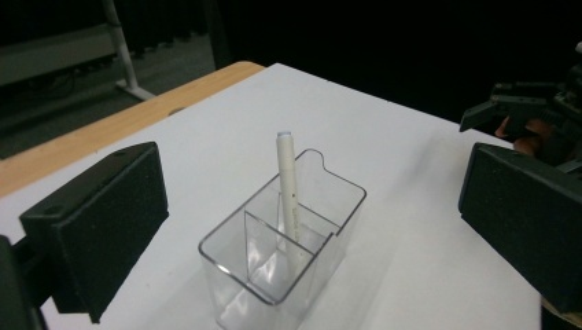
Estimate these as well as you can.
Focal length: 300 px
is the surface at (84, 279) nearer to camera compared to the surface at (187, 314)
Yes.
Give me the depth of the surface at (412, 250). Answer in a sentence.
The distance between the lens and the surface at (412, 250) is 30.9 cm.
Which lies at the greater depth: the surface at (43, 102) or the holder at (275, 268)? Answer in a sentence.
Of the surface at (43, 102) and the holder at (275, 268), the one sitting further away is the surface at (43, 102).
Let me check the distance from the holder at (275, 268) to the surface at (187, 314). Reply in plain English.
Straight-line distance, the holder at (275, 268) to the surface at (187, 314): 8.3 cm.
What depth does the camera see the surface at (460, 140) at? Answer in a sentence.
Looking through the camera, the surface at (460, 140) is about 46.5 cm away.
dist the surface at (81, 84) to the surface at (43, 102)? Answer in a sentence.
The vector from the surface at (81, 84) to the surface at (43, 102) has a length of 25.2 cm.
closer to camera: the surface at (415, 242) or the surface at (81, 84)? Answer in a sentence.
Comparing how far the surface at (415, 242) and the surface at (81, 84) are from the camera, the nearer is the surface at (415, 242).
